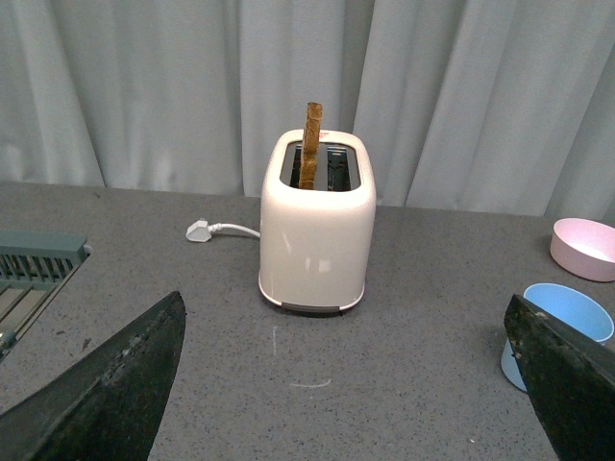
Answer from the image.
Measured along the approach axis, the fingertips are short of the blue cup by 0.238 m.
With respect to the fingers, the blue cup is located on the right.
